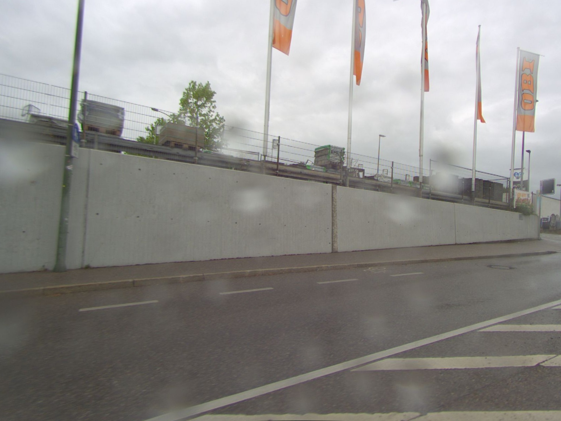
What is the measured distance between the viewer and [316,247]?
1079cm

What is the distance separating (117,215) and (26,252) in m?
1.74

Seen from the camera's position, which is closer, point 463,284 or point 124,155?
point 463,284

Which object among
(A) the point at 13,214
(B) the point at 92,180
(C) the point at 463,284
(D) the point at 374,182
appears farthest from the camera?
(D) the point at 374,182

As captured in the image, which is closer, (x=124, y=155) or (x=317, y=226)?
(x=124, y=155)

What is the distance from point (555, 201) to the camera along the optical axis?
6753 centimetres

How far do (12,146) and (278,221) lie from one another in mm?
6228

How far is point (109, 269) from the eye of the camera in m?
7.86

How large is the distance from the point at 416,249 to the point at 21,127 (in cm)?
1100

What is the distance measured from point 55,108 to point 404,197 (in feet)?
36.7

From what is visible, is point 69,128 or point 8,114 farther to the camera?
point 8,114

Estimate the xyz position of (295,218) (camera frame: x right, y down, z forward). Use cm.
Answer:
(46, 22, 1049)

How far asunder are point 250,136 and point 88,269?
523 centimetres

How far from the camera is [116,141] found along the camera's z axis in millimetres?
8856

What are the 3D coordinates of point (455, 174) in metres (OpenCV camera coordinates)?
(8.42, -1.65, 16.09)

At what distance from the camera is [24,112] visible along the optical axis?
26.4 feet

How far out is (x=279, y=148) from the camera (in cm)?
1055

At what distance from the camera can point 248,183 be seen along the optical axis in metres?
9.77

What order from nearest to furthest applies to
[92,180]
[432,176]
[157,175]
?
[92,180]
[157,175]
[432,176]

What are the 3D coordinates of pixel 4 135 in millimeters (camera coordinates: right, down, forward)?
(-5397, -1419, 7165)

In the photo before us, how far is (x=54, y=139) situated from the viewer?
26.9 feet

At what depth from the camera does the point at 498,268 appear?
27.3ft

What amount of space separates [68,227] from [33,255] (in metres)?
0.78
